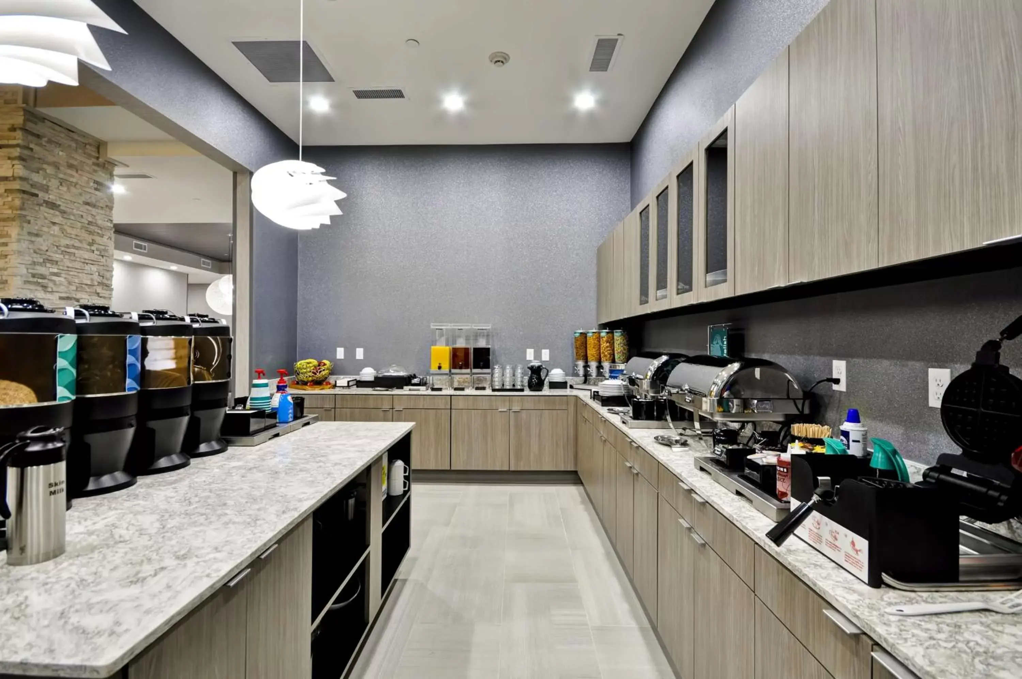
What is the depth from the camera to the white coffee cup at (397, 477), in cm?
262.1
